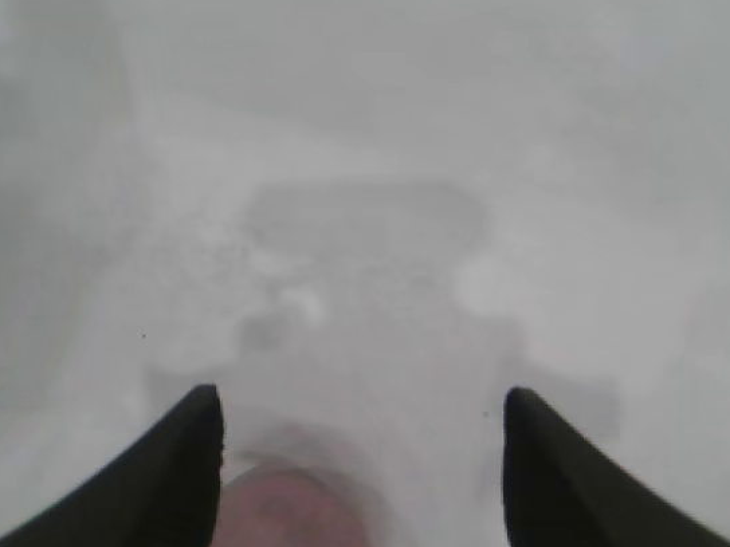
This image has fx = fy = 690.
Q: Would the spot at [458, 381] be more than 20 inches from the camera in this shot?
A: No
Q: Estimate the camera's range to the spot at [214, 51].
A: 9.8 inches
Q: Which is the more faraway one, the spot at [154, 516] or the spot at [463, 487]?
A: The spot at [463, 487]
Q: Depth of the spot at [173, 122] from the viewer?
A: 9.8 inches
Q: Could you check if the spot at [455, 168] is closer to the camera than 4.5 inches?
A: No
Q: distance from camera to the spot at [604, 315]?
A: 9.7 inches
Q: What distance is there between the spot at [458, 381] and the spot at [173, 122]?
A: 5.5 inches
